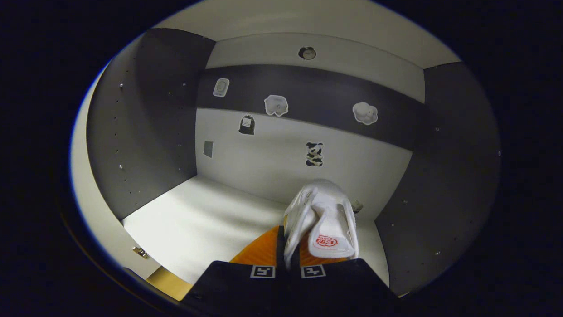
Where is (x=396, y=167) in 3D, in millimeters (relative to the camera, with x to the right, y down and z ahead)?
(228, 19, 219)

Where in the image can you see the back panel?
(276, 153)

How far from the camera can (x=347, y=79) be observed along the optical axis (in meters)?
0.197

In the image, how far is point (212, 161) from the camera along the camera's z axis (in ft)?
1.098

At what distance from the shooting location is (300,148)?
10.41 inches

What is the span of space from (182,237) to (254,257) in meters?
0.189

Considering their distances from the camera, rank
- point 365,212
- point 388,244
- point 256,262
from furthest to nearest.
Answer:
point 365,212
point 388,244
point 256,262

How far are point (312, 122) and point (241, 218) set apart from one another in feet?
0.801

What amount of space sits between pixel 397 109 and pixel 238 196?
396 mm

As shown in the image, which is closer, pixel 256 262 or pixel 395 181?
pixel 256 262

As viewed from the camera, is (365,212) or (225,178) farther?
(225,178)

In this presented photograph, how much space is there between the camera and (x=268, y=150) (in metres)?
0.283

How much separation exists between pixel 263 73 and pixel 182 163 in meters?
0.302

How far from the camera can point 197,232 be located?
0.190 m

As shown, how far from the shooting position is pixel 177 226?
18.5 centimetres

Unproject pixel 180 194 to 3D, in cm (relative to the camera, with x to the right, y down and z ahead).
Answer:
(-24.1, 9.5, 27.2)

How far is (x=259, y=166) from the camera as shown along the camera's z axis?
301 millimetres

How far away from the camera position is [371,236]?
22.6 centimetres
